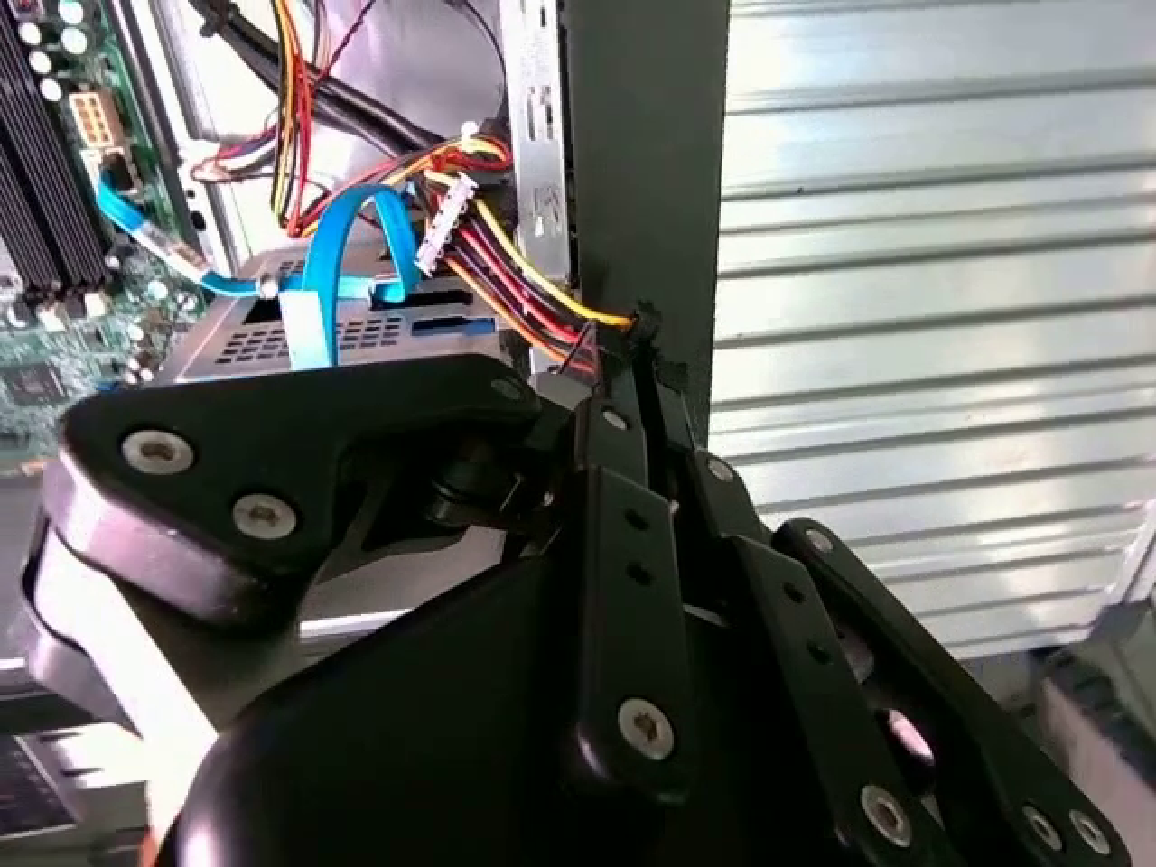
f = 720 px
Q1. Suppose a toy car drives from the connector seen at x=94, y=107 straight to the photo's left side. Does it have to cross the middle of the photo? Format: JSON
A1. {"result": "no"}

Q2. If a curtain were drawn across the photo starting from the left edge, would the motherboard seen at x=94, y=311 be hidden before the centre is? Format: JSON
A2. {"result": "yes"}

